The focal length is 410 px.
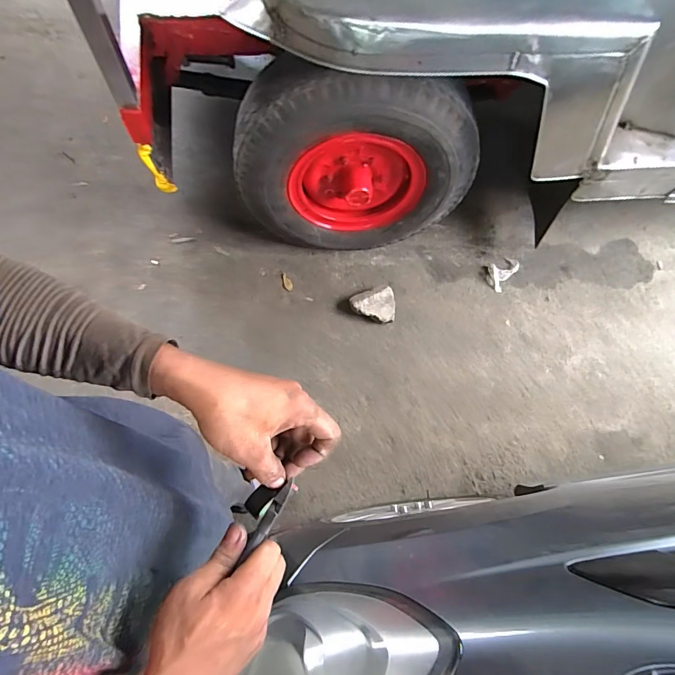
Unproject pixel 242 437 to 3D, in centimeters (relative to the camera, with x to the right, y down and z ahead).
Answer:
(-7.4, 8.0, 31.3)

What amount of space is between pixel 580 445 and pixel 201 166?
1.949 metres

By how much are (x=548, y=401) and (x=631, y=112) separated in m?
1.000

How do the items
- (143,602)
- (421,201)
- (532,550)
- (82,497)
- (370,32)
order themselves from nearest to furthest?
(82,497)
(143,602)
(532,550)
(370,32)
(421,201)

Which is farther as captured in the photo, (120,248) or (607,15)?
(120,248)

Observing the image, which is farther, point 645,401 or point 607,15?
point 645,401

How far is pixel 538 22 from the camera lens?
87.7 cm

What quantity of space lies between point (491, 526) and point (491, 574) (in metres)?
0.107

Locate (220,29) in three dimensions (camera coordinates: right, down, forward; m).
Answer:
(-0.341, -0.891, 1.267)

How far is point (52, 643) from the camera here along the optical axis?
0.224 m

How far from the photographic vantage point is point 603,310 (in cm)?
177.7

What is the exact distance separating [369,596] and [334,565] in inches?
3.57

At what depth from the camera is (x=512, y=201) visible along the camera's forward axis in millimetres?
1884

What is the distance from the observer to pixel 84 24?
0.932 metres

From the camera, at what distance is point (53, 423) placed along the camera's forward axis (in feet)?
0.970

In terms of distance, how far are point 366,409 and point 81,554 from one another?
1262 millimetres

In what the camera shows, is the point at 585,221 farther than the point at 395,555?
Yes

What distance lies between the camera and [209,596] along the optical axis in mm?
300

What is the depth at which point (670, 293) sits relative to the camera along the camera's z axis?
1.872 m

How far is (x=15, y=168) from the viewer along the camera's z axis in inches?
71.88

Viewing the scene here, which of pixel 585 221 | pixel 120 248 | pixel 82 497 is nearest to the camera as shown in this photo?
pixel 82 497

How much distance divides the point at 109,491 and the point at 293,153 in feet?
3.495

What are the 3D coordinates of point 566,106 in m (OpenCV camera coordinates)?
(0.578, -0.575, 1.070)
